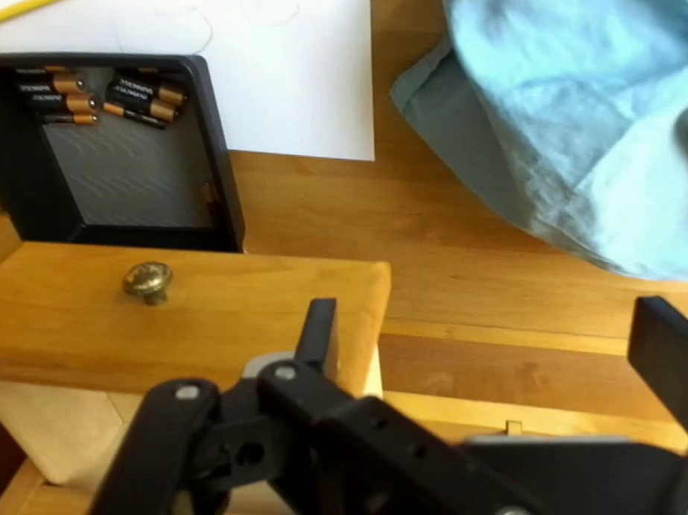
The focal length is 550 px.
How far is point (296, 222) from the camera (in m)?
0.46
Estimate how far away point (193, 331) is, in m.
0.25
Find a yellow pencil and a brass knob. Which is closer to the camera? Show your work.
Yellow pencil: at (46, 2), depth ~ 36.0 cm
Brass knob: at (148, 280), depth ~ 24.9 cm
Compare the depths: 24.9 < 36.0
Closer to the camera: brass knob
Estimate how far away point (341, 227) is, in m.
0.46
